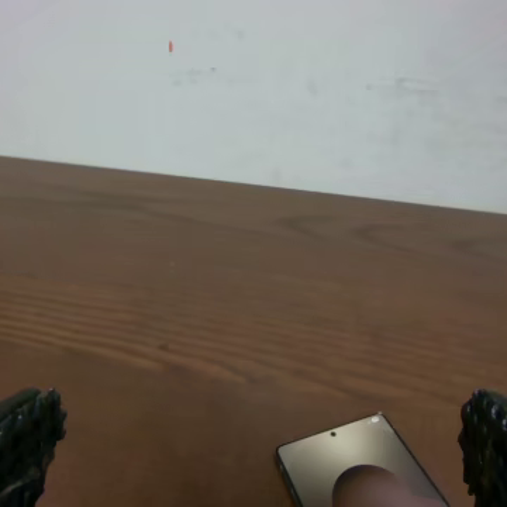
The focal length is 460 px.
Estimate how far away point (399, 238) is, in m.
0.529
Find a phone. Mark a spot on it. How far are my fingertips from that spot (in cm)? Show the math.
Where the fingertips would meet: at (258, 415), depth ≈ 9.5 cm
Phone: at (351, 466), depth ≈ 26.3 cm
Ahead = object depth − fingertip depth = 26.3 − 9.5 = 16.8 cm
Right of the fingertips ≈ 5.2 cm
Down from the fingertips ≈ 8.9 cm
Straight-line distance = √(ahead² + right² + down²) = √(16.8² + 5.2² + 8.9²) = 19.7 cm
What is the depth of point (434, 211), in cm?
59.9
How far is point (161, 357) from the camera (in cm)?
34.2
